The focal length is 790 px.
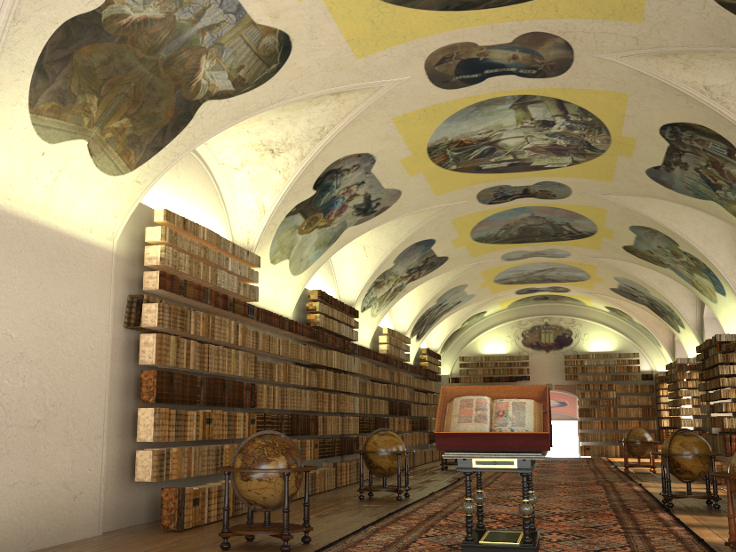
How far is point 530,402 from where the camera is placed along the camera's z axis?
898cm

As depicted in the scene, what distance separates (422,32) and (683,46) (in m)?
3.83

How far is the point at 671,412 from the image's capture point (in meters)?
30.6

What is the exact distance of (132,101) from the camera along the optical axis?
10464 millimetres

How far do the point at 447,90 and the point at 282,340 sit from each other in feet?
20.4

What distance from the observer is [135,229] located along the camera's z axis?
1235cm

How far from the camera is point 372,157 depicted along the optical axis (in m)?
16.3

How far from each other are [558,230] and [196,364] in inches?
594

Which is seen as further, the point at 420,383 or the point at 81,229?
the point at 420,383

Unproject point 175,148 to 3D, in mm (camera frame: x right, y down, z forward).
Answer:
(-2914, -1924, 11881)

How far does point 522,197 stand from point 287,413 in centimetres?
881

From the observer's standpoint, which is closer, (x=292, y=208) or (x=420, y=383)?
(x=292, y=208)

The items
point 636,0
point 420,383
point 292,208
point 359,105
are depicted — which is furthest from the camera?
point 420,383

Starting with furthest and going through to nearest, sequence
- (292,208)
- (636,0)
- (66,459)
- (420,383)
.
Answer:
(420,383), (292,208), (636,0), (66,459)

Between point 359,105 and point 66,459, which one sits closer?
point 66,459

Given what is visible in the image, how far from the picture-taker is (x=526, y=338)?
129 ft

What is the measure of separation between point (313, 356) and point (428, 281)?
37.8ft

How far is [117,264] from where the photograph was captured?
1179 centimetres

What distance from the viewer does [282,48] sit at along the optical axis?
11453 millimetres

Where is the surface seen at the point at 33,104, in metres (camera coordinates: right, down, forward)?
(-3.92, -2.01, 9.15)

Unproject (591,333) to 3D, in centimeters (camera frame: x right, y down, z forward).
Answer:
(1090, 282, 3874)

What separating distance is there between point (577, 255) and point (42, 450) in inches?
856

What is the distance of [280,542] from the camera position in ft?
33.4
